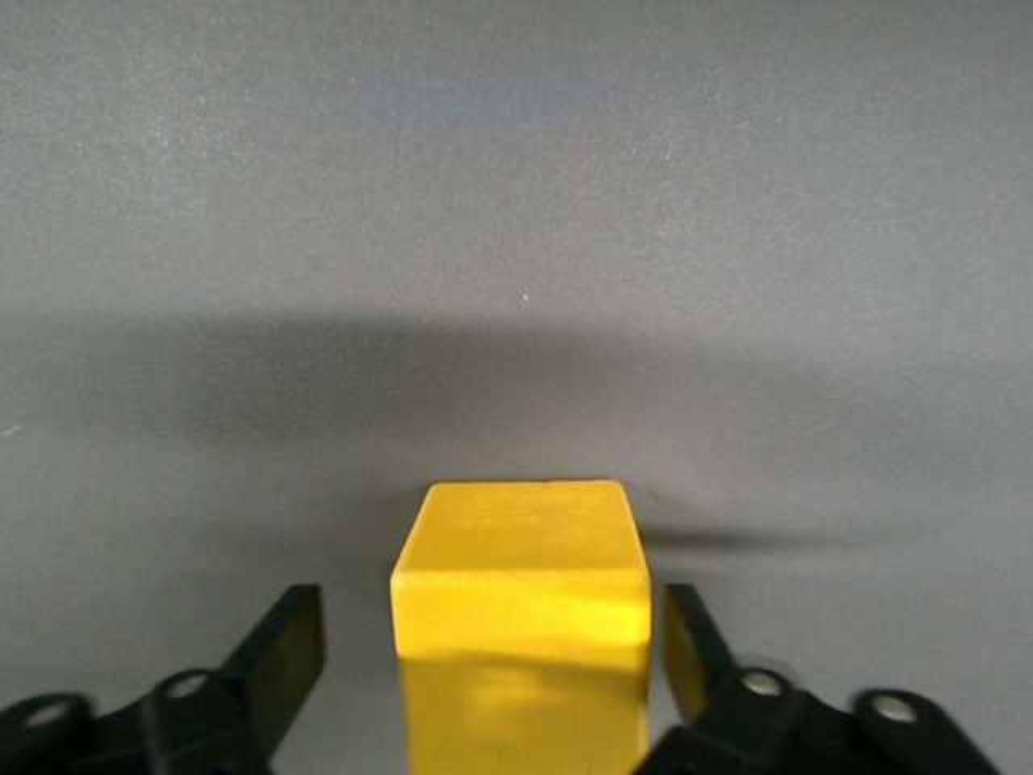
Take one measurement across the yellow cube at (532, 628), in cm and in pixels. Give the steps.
Actual size ≈ 4.7 cm
Edge pixels: (394, 628), (649, 628)
Size in pixels = 649 - 394 = 255 px
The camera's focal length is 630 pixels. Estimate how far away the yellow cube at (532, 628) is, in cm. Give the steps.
Distance = focal length · actual size / size in pixels = 630 · 4.7 / 255 = 11.6 cm
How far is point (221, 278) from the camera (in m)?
0.15
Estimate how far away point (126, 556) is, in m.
0.16
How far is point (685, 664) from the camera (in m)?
0.13
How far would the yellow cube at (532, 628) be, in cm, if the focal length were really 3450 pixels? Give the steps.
Distance = focal length · actual size / size in pixels = 3450 · 4.7 / 255 = 63.6 cm
